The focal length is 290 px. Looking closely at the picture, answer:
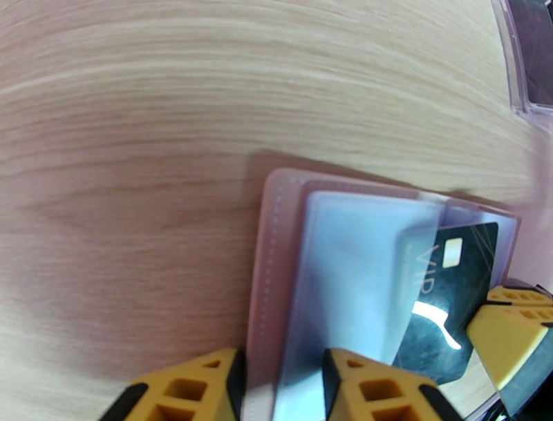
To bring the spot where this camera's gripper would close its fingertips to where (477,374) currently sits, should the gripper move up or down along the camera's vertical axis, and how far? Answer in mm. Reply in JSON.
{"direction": "down", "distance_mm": 89}

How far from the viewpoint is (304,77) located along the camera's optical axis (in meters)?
0.078

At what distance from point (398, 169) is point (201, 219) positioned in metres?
0.068

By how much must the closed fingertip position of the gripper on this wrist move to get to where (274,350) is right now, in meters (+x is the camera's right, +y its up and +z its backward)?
(-0.004, 0.003, -0.001)

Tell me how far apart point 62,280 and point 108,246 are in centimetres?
2.2

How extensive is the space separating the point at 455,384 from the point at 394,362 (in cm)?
12.2

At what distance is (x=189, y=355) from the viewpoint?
86 mm

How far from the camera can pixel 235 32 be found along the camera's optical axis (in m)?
0.069

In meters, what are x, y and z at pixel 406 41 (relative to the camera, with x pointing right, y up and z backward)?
(0.048, 0.065, -0.085)

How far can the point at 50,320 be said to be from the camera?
0.068 meters

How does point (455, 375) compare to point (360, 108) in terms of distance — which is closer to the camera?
point (360, 108)

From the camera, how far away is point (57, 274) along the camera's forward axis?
0.067 metres

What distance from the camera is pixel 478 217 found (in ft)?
0.372

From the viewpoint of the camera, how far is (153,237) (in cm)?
7.5

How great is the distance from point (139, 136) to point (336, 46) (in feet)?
0.212

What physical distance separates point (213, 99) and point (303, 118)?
0.026m

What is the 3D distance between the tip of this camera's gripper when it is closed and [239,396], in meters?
0.023

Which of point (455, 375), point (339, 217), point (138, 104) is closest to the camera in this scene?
point (138, 104)

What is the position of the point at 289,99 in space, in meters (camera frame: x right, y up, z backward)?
(0.003, 0.033, -0.078)

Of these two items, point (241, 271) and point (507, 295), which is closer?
point (241, 271)

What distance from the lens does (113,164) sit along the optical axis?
6.7 centimetres

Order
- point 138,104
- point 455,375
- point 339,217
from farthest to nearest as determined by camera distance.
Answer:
point 455,375
point 339,217
point 138,104

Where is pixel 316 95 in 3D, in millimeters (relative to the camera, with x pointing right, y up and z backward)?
(11, 35, -80)

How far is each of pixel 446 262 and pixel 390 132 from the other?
5.5cm

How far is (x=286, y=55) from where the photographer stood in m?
0.075

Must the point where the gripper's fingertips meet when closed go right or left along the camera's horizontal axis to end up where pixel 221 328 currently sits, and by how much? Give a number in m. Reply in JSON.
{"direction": "left", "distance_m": 0.021}

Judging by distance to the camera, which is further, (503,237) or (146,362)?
(503,237)
